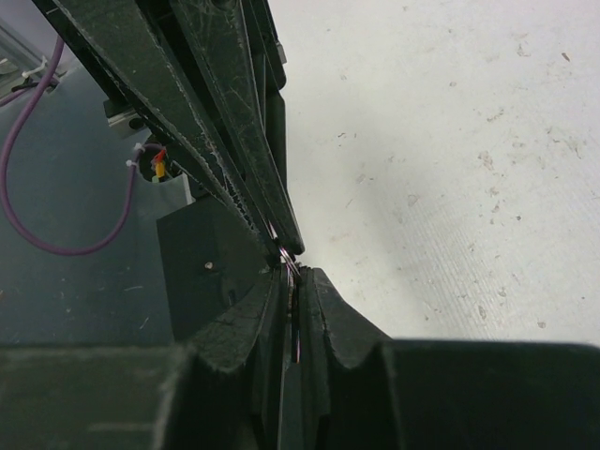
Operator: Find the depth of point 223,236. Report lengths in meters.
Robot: approx. 0.451 meters
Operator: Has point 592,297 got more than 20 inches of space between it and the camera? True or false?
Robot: false
